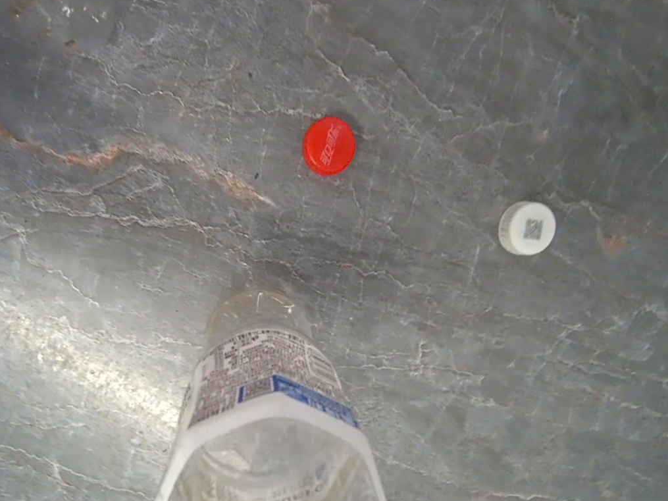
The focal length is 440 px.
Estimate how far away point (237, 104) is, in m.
0.252
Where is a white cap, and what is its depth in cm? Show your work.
Location: (525, 230)
Endpoints: (499, 228), (555, 228)
Span in the image = 555 - 499 = 56 px
True span ~ 3.2 cm
Depth = focal length * true span / span in the image = 440 * 3.2 / 56 = 25.1 cm
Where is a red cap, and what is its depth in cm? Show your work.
Location: (328, 139)
Endpoints: (303, 146), (355, 146)
Span in the image = 355 - 303 = 52 px
True span ~ 3.0 cm
Depth = focal length * true span / span in the image = 440 * 3.0 / 52 = 25.4 cm
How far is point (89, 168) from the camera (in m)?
0.253
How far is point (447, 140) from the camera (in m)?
0.263
